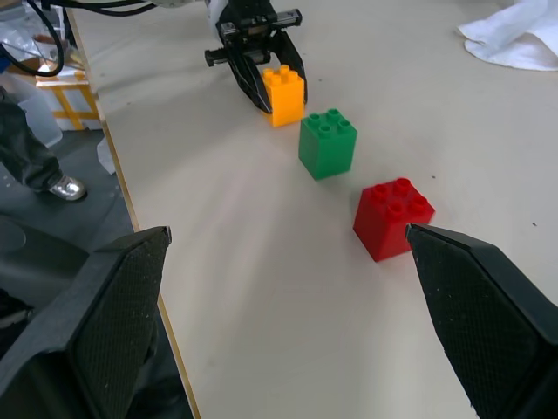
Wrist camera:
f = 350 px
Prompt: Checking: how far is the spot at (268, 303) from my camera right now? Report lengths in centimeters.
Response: It's about 20 centimeters away.

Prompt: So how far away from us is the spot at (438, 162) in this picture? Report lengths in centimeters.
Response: I'd say 27 centimeters.

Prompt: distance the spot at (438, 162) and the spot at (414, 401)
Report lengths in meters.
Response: The distance is about 0.18 meters.

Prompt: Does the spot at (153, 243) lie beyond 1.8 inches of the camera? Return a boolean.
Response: true

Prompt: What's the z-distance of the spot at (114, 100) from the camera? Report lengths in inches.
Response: Around 14 inches.

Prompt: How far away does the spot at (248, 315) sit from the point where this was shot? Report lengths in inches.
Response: 8 inches from the camera.

